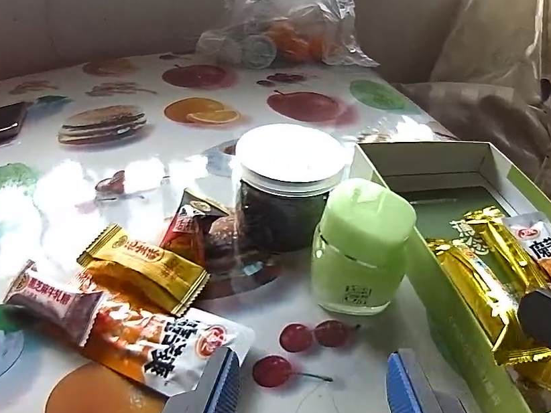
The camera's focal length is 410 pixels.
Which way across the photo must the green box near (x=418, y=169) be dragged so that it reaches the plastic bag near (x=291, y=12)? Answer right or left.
Left.
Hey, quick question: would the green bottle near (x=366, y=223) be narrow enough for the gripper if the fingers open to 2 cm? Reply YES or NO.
NO.
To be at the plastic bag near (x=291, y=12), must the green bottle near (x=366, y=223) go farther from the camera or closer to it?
Farther.
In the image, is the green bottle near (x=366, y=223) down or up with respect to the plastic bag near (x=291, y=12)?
Down.
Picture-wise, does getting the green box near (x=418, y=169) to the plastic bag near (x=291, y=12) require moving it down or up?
Up.
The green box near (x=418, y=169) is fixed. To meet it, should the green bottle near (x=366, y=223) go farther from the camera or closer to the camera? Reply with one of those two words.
Farther.
